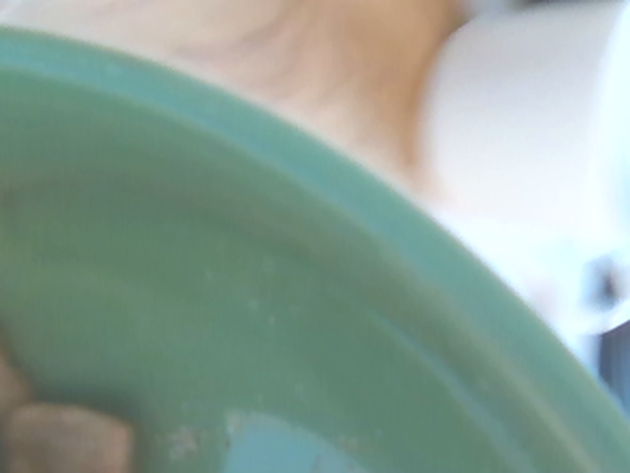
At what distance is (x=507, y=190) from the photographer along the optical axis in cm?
49.9

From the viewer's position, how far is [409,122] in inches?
19.92

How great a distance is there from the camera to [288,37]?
0.431 metres

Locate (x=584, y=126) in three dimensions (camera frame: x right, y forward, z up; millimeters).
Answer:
(98, 468, 40)

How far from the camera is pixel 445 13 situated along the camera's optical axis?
523 mm

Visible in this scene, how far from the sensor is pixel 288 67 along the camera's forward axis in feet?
1.421

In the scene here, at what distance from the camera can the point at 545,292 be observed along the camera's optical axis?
0.614 m

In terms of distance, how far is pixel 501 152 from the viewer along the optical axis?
1.613ft

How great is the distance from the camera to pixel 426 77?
20.19 inches

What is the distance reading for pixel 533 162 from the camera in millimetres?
485
